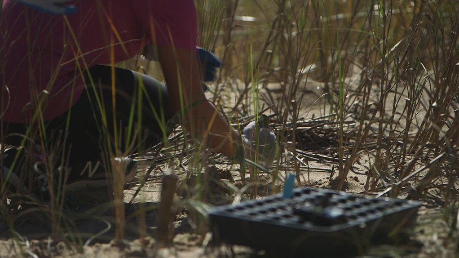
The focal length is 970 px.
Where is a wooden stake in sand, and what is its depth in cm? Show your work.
Position in the image: (166, 210)
Endpoints: (163, 245), (170, 172)
Apparent size = sqrt((170 - 163)**2 + (245 - 172)**2) = 73 px
Real size ~ 15.0 cm
Depth = focal length * real size / apparent size = 970 * 15.0 / 73 = 199.3 cm
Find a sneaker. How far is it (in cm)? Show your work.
Position in the image: (98, 174)
Endpoints: (67, 180), (137, 165)
Apparent size = sqrt((137 - 67)**2 + (180 - 165)**2) = 72 px
Real size ~ 19.2 cm
Depth = focal length * real size / apparent size = 970 * 19.2 / 72 = 258.7 cm
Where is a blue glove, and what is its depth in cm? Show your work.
Position in the image: (261, 143)
Endpoints: (258, 117), (266, 168)
Apparent size = sqrt((266 - 258)**2 + (168 - 117)**2) = 52 px
Real size ~ 13.9 cm
Depth = focal length * real size / apparent size = 970 * 13.9 / 52 = 259.3 cm
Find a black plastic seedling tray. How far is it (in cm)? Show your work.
Position in the image: (313, 222)
Endpoints: (210, 226), (414, 218)
Apparent size = sqrt((414 - 210)**2 + (226 - 218)**2) = 204 px
Real size ~ 40.0 cm
Depth = focal length * real size / apparent size = 970 * 40.0 / 204 = 190.2 cm
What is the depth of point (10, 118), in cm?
240.8
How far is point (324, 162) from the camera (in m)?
2.880
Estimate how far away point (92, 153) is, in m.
2.619
